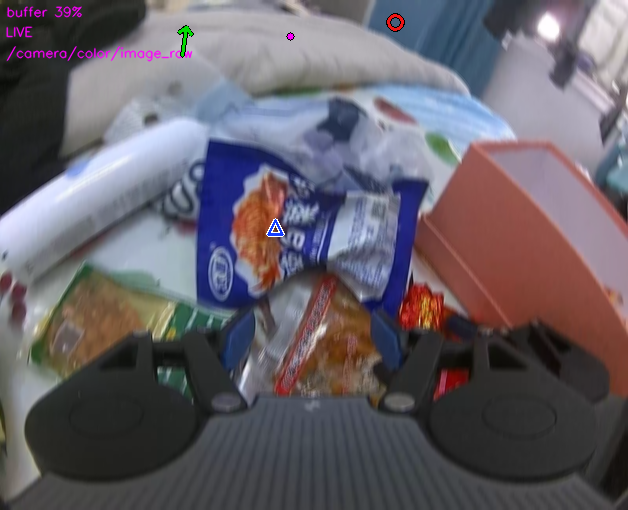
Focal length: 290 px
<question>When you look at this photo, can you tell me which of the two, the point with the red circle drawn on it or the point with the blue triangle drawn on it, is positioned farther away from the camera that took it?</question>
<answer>point with the red circle drawn on it</answer>
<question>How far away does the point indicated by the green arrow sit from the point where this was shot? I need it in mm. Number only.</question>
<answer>309</answer>
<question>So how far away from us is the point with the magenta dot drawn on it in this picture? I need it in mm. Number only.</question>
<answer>413</answer>
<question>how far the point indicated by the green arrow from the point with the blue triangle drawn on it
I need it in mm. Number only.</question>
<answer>371</answer>
